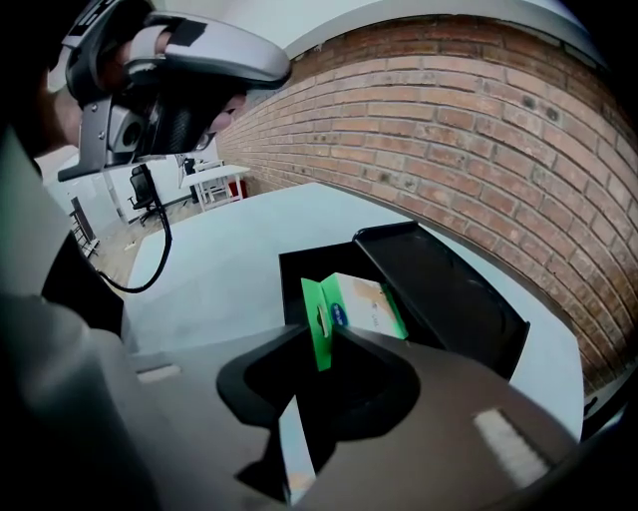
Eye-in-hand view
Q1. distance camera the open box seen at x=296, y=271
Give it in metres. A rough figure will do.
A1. 0.22 metres

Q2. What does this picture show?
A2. It shows a green and white carton in an open black box on a white table beside a brick wall, with dark gripper jaws in front of it.

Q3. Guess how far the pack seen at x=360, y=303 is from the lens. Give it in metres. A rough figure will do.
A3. 0.13 metres

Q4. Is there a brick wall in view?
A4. Yes, there is a brick wall.

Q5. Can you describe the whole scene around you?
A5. A white table stands next to a curved-looking brick wall, and on it is an open black box holding a green and white carton. Your dark gripper jaws are in the foreground, and a hand with a grey and black device is at the upper left. Further back, the room has a black office chair and a white table.

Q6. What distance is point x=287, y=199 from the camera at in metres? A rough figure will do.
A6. 0.52 metres

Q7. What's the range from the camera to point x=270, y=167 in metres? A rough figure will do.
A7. 1.09 metres

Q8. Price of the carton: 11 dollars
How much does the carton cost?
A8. 11 dollars

